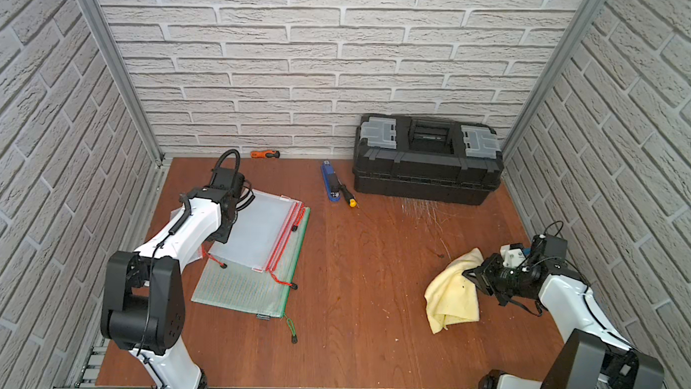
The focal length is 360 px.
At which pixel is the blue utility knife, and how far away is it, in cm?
(334, 186), 108.6 cm
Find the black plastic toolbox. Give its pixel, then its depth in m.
(398, 157), 1.000 m
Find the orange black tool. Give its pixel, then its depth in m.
(254, 154), 1.242 m
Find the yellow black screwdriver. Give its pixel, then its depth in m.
(351, 201), 1.087 m
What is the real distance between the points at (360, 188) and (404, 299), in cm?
35.8
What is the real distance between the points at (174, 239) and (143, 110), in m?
0.74
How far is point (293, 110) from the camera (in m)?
1.13
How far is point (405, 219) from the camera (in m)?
1.08
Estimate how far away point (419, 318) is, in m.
0.89
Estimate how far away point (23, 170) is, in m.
0.68
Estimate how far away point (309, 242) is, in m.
1.02
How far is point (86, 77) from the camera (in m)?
0.88
